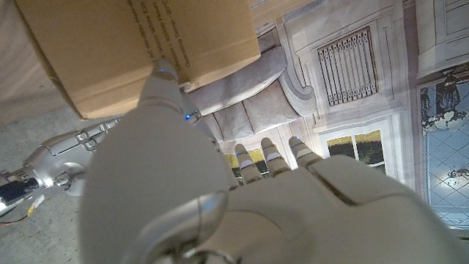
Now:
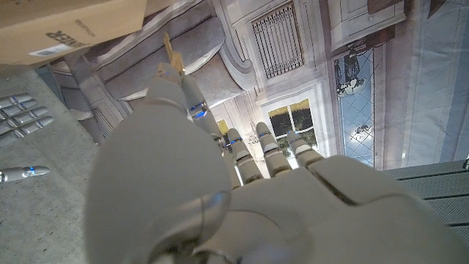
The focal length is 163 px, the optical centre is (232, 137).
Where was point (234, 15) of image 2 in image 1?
[298, 44]
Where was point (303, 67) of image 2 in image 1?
[377, 96]
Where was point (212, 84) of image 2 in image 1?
[267, 109]
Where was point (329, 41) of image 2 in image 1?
[415, 67]
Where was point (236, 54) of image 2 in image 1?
[296, 81]
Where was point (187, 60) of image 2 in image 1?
[246, 86]
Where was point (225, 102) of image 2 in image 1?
[279, 127]
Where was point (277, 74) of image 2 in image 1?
[342, 102]
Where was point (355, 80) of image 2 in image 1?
[451, 112]
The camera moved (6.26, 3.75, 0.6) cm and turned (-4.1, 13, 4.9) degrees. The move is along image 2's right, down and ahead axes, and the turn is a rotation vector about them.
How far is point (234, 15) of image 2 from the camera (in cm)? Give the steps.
Match in image 1: (298, 44)
Lens distortion: small, but non-square pixels can throw off triangulation
Depth ≈ 54.8 cm
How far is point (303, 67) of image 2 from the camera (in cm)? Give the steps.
Match in image 1: (377, 96)
Lens distortion: small, but non-square pixels can throw off triangulation
Depth ≈ 60.6 cm
